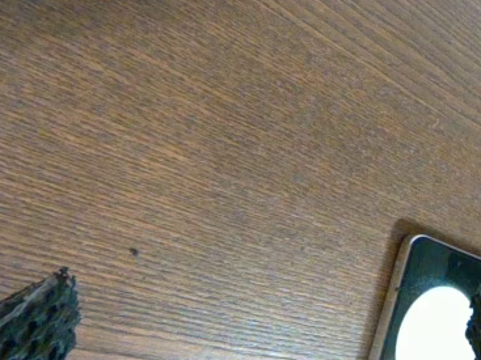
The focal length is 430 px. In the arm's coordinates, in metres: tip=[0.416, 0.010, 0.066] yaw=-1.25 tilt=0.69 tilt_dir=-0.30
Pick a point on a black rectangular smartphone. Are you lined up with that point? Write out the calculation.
Black rectangular smartphone: at (434, 265)
Where the gripper would land, going straight down: (191, 257)
Error right in the image ≈ 0.122 m
Error up in the image ≈ -0.011 m
Image right, in the arm's axes = (cos(yaw), sin(yaw)) = (cos(-1.25), sin(-1.25)) = (0.315, -0.949)
Image up, in the arm's axes = (-sin(yaw), cos(yaw)) = (0.949, 0.315)
Move = error right × image right + error up × image up = 0.122 × (0.315, -0.949) + (-0.011) × (0.949, 0.315) = (0.028, -0.119) m
Goal = tip + move = (0.416, 0.010) + (0.028, -0.119) = (0.444, -0.109) m
Length of the move = √(0.028² + (-0.119)²) = 0.122 m
Lined up (within 0.02 m)? 0.122 ≥ 0.02, so no
